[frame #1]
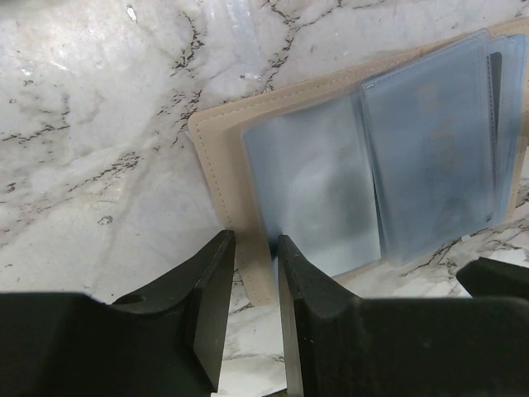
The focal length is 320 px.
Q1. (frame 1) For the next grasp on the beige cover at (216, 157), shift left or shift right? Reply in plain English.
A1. Compared with the jaws, the beige cover at (216, 157) is off to the left.

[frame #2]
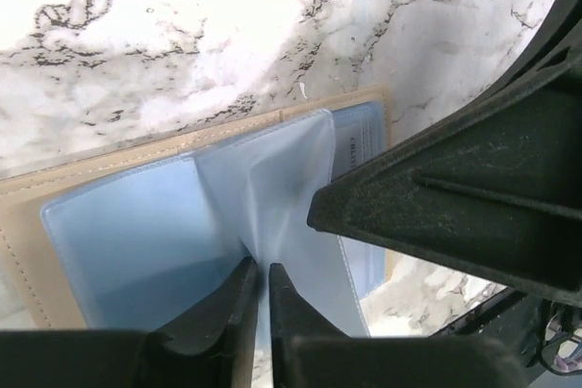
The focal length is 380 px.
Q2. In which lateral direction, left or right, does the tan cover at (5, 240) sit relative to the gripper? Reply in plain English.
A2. Relative to my fingers, the tan cover at (5, 240) is on my left.

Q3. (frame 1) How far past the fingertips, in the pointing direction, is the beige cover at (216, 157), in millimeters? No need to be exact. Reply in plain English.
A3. The fingertips would draw level with the beige cover at (216, 157) after a forward move of 20 mm.

